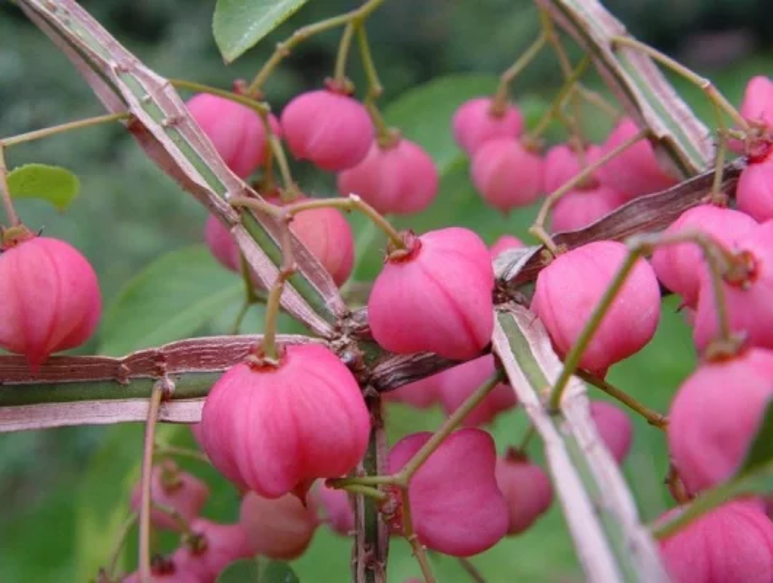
far object the green stem segment @ (591, 330) vs the green leaf @ (168, 300): the green leaf
the sunlit leaf @ (44, 184) z-depth: 158 millimeters
the pink fruit @ (286, 421) z-depth: 124 millimeters
width across the pink fruit @ (286, 421): 13 millimeters
